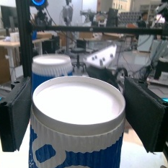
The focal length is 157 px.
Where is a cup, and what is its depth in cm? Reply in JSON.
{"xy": [76, 123], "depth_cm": 7.2}
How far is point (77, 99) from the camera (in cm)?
8.7
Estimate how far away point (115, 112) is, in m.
0.08
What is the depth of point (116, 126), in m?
0.08
